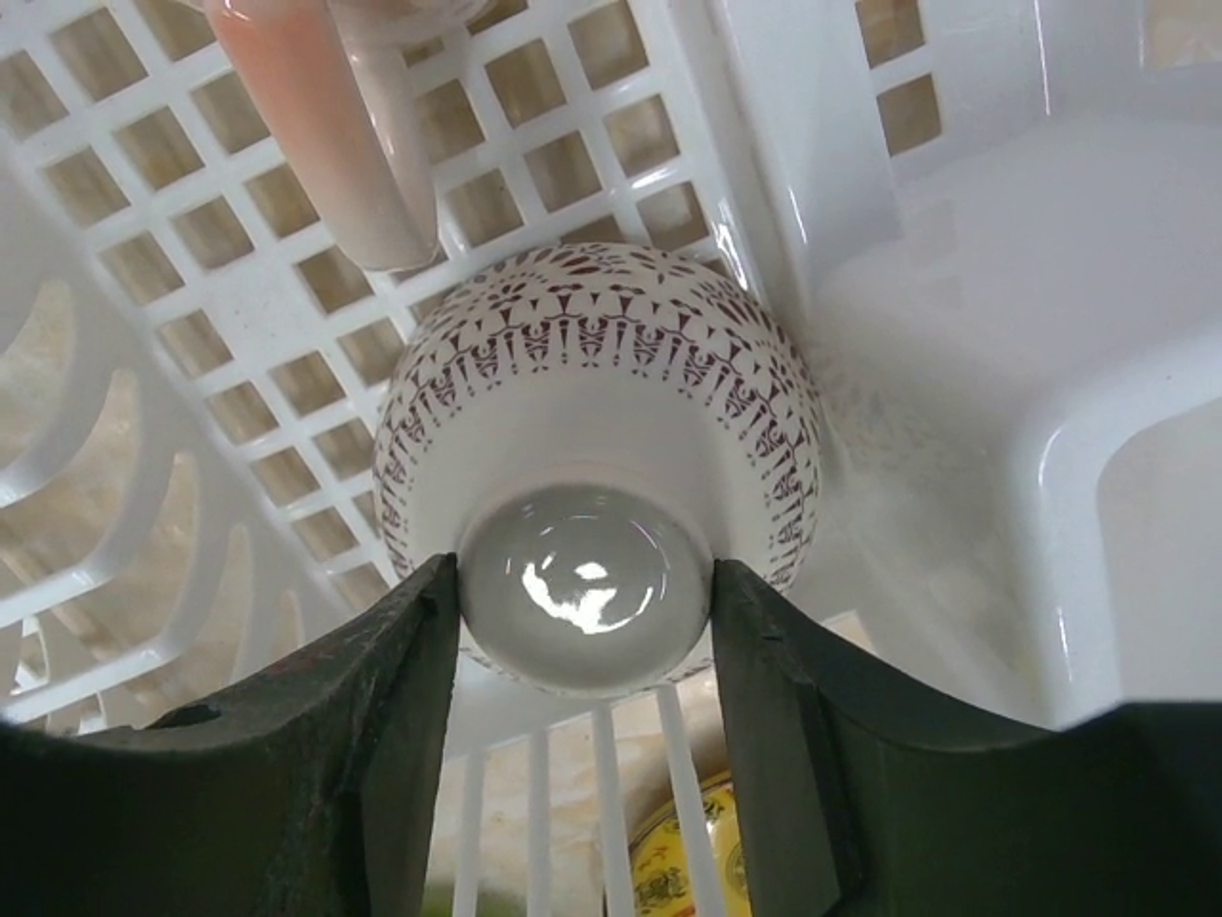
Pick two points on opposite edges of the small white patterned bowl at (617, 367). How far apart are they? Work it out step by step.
Real size ≈ 9.3 cm
Opposite edges: (386, 404), (815, 421)
Size in the image = sqrt((815 - 386)^2 + (421 - 404)^2) = 429 px
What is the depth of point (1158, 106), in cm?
16.3
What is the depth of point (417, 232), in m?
0.136
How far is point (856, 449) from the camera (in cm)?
17.7
